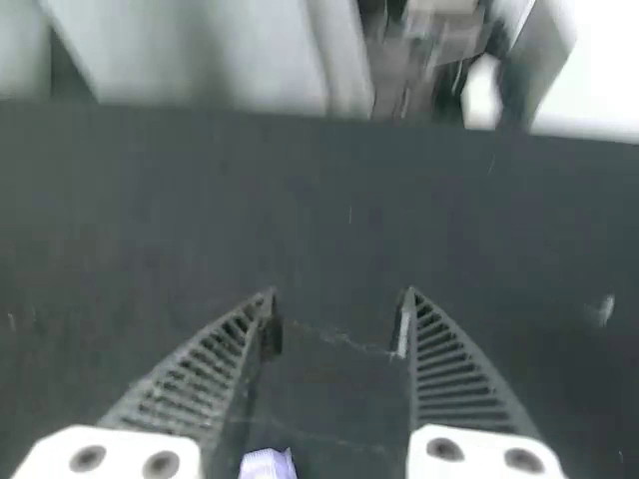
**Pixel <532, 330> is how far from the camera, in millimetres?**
292 mm

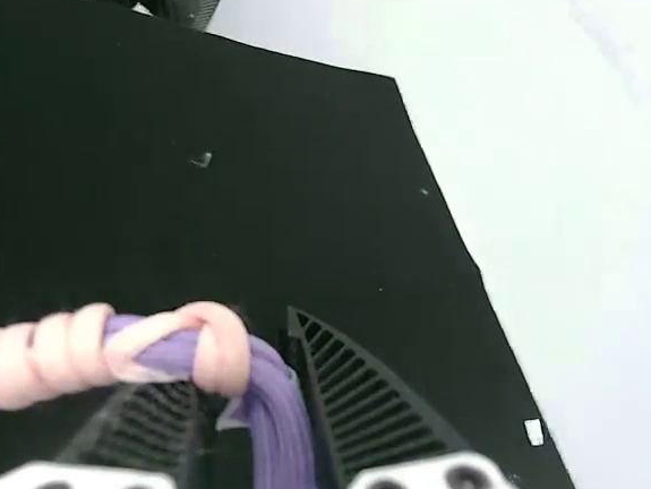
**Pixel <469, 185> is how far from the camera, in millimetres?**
522 mm

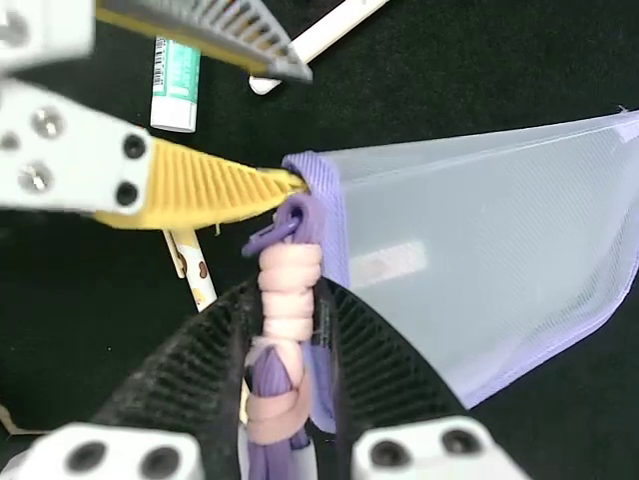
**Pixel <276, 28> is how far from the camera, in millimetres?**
142 mm

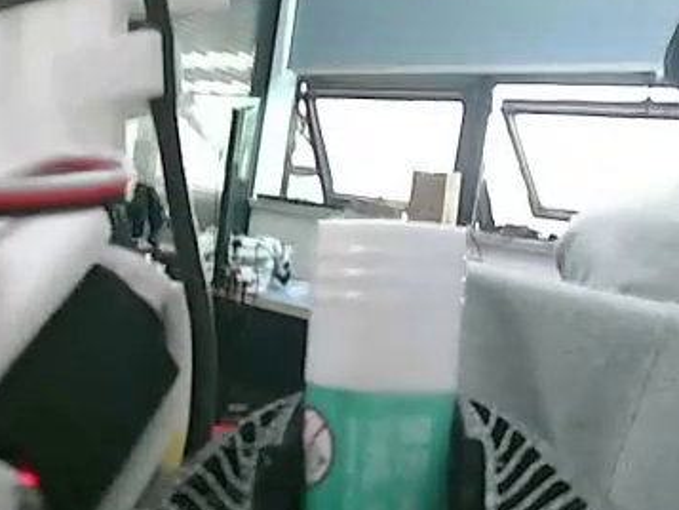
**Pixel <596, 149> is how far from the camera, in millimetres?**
1695 mm

